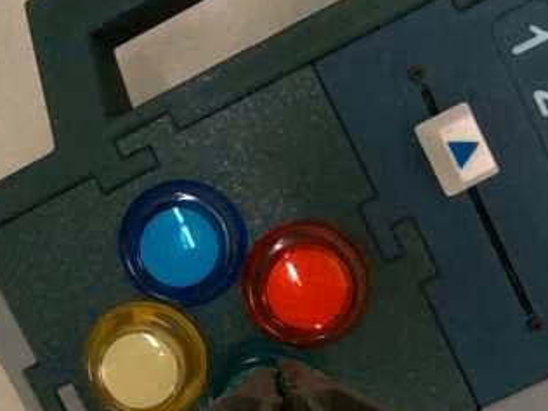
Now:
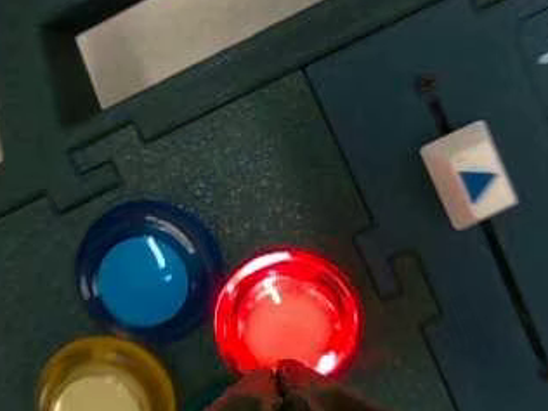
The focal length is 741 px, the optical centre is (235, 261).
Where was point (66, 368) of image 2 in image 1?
[110, 330]
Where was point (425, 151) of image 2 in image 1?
[419, 129]
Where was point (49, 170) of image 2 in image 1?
[95, 156]
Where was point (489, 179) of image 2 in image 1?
[473, 148]
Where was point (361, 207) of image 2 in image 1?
[365, 181]
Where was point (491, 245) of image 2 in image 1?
[478, 209]
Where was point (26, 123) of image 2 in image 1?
[76, 116]
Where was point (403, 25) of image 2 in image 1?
[395, 25]
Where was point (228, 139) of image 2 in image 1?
[249, 125]
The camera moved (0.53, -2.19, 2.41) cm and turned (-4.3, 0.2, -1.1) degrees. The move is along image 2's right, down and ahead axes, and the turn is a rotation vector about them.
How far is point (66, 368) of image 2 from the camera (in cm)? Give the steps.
Match in image 1: (110, 330)
Lens distortion: small
Corrected for the turn = (110, 330) rotated by (4.3, -0.2, 1.1) degrees = (107, 272)
Parallax in y = 272 − 368 = -96 px
Pixels from centre = 272 − 261 = 11 px
Depth = (focal length × move down − pixels from centre × move ahead) ÷ parallax = (741 × (-2.19) − 11 × 2.41) ÷ (-96) = (-1622.79 − 26.51) ÷ (-96) = -1649.3 ÷ (-96) = 17.2 cm
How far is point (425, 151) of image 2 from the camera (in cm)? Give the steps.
Match in image 1: (419, 129)
Lens distortion: small
Corrected for the turn = (419, 129) rotated by (4.3, -0.2, 1.1) degrees = (422, 74)
Parallax in y = 74 − 151 = -77 px
Pixels from centre = 74 − 261 = -187 px
Depth = (focal length × move down − pixels from centre × move ahead) ÷ parallax = (741 × (-2.19) − (-187) × 2.41) ÷ (-77) = (-1622.79 − (-450.67)) ÷ (-77) = -1172.12 ÷ (-77) = 15.2 cm
